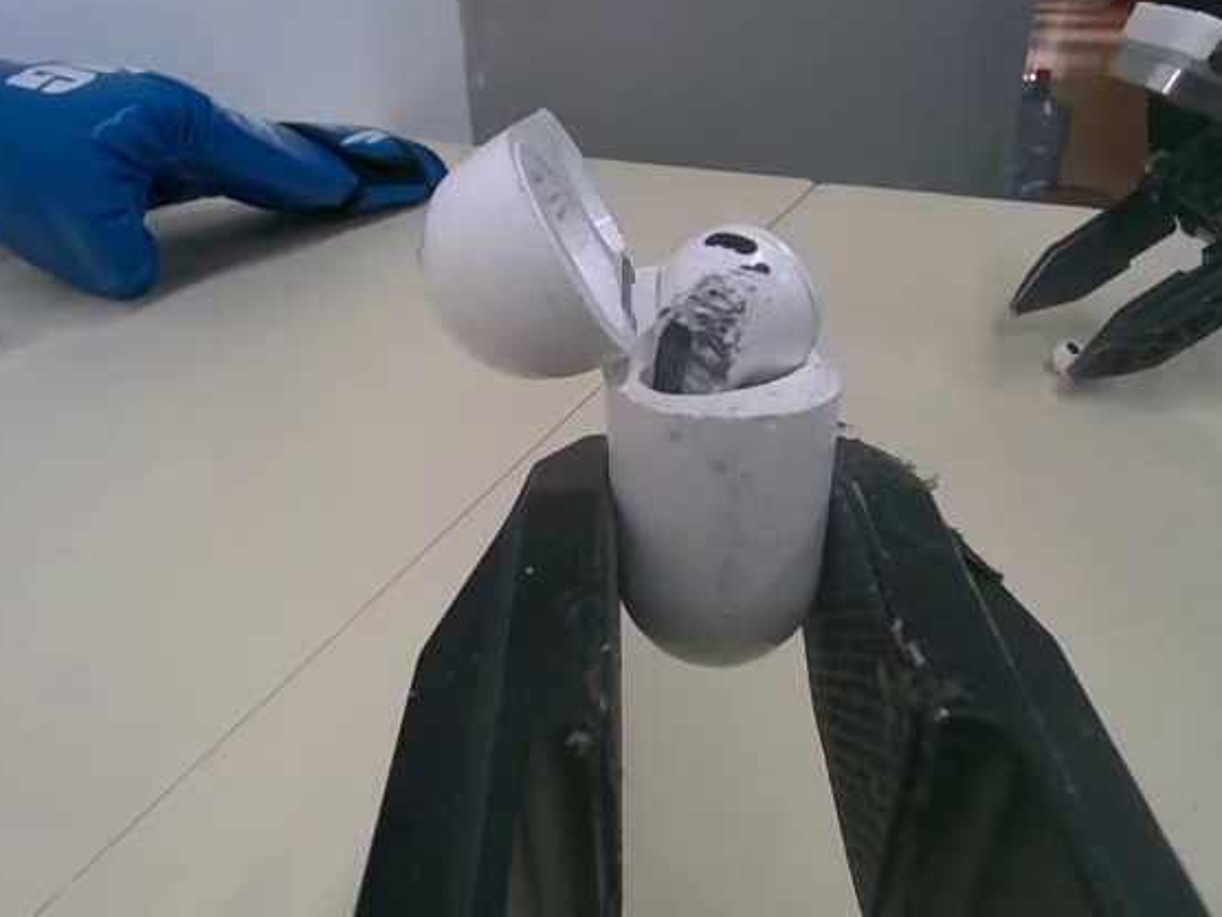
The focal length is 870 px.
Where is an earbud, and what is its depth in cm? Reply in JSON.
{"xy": [739, 306], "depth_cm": 7.0}
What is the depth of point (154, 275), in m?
0.48
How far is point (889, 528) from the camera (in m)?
0.07
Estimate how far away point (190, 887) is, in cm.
17.9
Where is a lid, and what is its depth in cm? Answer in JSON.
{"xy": [526, 269], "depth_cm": 6.6}
